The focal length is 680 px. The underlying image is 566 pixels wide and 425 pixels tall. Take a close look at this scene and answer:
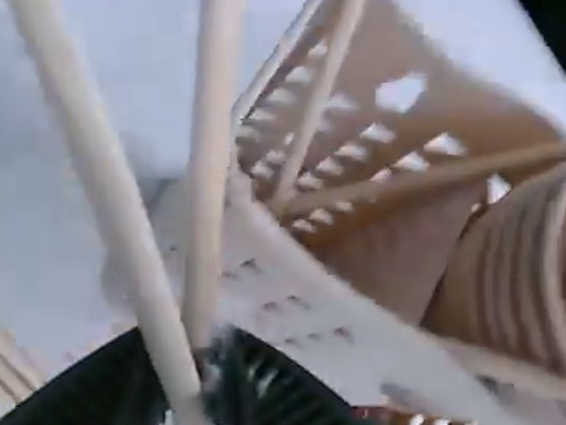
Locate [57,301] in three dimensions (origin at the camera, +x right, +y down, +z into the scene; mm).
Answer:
(-92, 37, 272)

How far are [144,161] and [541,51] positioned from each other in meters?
0.27

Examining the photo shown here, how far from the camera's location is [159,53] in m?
0.32

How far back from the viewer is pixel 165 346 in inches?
4.82

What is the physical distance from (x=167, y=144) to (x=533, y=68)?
24.4 centimetres

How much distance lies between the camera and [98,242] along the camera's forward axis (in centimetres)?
28.5

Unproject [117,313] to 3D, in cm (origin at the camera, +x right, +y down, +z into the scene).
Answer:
(-7.0, 4.3, 28.3)

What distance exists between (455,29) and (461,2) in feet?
0.07

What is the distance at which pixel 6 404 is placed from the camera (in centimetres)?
25.4

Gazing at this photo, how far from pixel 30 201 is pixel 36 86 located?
5.2cm

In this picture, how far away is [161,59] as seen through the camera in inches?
12.57

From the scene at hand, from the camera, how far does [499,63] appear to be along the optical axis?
423 mm

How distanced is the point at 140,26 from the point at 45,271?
0.12 metres

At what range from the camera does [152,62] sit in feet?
1.04

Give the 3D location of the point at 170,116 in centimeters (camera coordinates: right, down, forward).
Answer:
(-5.2, -4.5, 31.5)

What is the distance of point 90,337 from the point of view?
27.5cm

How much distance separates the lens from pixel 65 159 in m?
0.28
